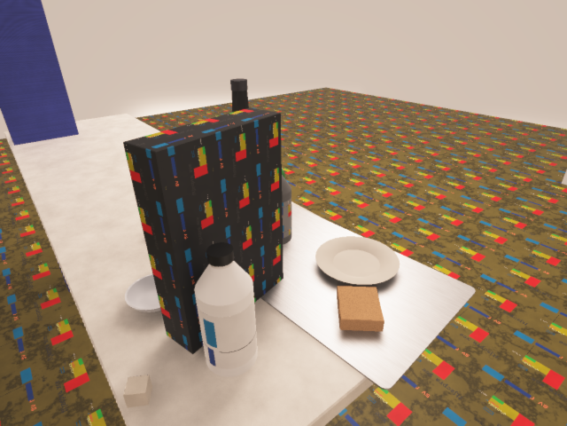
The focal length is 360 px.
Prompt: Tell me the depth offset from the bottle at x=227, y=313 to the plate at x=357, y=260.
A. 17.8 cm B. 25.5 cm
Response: B.

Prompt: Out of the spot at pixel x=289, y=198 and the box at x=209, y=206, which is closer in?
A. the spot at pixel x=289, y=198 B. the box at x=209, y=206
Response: B.

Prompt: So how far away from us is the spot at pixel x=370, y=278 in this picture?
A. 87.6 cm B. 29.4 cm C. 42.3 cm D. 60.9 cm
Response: D.

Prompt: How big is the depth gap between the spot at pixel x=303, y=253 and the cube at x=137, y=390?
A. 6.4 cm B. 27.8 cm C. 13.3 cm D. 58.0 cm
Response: B.

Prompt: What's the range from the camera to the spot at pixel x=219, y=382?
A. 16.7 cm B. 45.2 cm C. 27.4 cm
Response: B.

